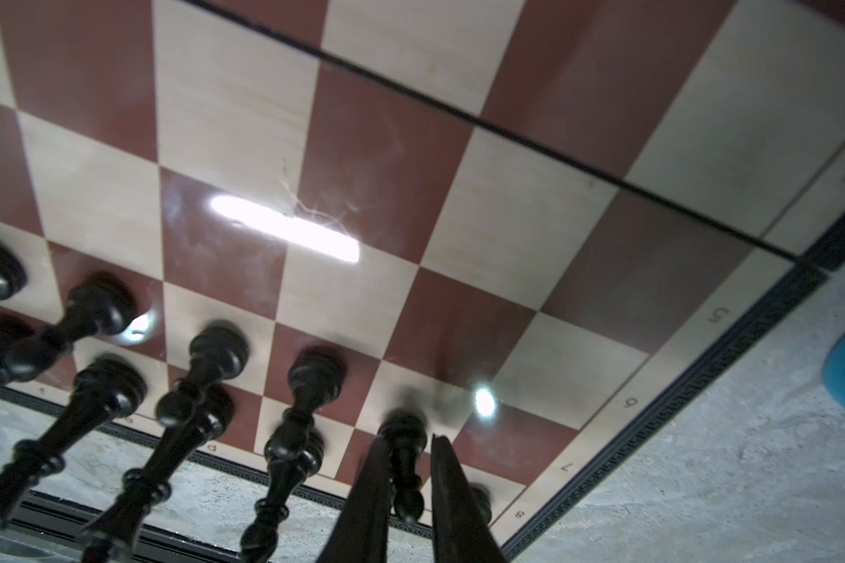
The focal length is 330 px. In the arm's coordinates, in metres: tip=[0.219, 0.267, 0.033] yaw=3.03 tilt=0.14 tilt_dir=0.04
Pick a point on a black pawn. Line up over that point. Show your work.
Black pawn: pixel (218, 349)
Spot straight below the gripper: (404, 454)
Error right in the image ≈ -0.051 m
Error up in the image ≈ 0.027 m
Image right, in the arm's axes = (cos(yaw), sin(yaw)) = (cos(3.03), sin(3.03)) = (-0.994, 0.111)
Image up, in the arm's axes = (-sin(yaw), cos(yaw)) = (-0.111, -0.994)
Move = error right * image right + error up * image up = -0.051 * (-0.994, 0.111) + 0.027 * (-0.111, -0.994) = (0.048, -0.032) m
New position = tip + move = (0.219, 0.267) + (0.048, -0.032) = (0.267, 0.235) m
Distance to move = sqrt(0.048^2 + (-0.032)^2) = 0.058 m
Lined up before the move (within 0.02 m)? 0.058 >= 0.02, so no
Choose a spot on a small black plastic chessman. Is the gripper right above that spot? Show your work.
Small black plastic chessman: pixel (108, 395)
Spot straight below the gripper: (404, 454)
Error right in the image ≈ -0.091 m
Error up in the image ≈ 0.008 m
Image right, in the arm's axes = (cos(yaw), sin(yaw)) = (cos(3.03), sin(3.03)) = (-0.994, 0.111)
Image up, in the arm's axes = (-sin(yaw), cos(yaw)) = (-0.111, -0.994)
Move = error right * image right + error up * image up = -0.091 * (-0.994, 0.111) + 0.008 * (-0.111, -0.994) = (0.090, -0.018) m
New position = tip + move = (0.219, 0.267) + (0.090, -0.018) = (0.309, 0.249) m
Distance to move = sqrt(0.090^2 + (-0.018)^2) = 0.092 m
Lined up (within 0.02 m)? 0.092 >= 0.02, so no
